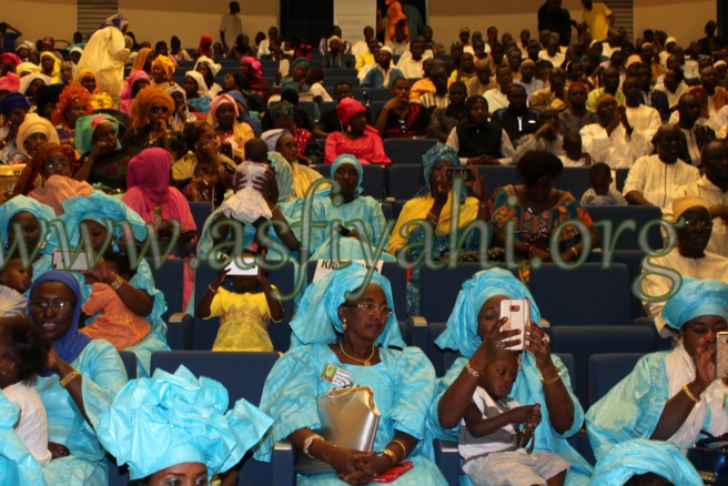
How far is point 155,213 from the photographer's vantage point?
562 cm

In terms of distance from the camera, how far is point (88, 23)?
15.6 metres

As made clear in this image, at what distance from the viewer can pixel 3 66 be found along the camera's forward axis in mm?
11237

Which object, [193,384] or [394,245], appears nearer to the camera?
[193,384]

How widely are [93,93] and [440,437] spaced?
21.6 feet

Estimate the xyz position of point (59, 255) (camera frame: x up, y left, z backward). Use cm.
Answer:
(-5, 123, -413)

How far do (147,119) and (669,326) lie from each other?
440cm

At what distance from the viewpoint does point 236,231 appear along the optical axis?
5190mm

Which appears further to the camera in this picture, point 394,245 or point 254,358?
point 394,245

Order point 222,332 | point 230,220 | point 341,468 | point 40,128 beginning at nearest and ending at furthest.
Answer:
point 341,468 < point 222,332 < point 230,220 < point 40,128

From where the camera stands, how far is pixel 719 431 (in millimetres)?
3241

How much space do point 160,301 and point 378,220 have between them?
1.71m

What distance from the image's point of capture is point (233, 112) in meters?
7.84

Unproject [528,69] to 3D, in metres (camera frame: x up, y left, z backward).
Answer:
(1.72, -1.62, -10.42)

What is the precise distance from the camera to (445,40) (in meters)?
16.0

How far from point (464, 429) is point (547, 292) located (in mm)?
1662

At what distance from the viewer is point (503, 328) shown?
315cm

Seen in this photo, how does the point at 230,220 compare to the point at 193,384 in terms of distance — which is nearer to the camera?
the point at 193,384

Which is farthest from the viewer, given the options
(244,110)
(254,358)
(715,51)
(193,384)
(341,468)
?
(715,51)

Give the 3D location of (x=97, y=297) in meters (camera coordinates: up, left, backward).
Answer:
(-0.23, 1.13, -4.33)

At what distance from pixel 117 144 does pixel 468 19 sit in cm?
1048

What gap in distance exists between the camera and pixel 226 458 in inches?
85.6

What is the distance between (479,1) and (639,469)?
14398 millimetres
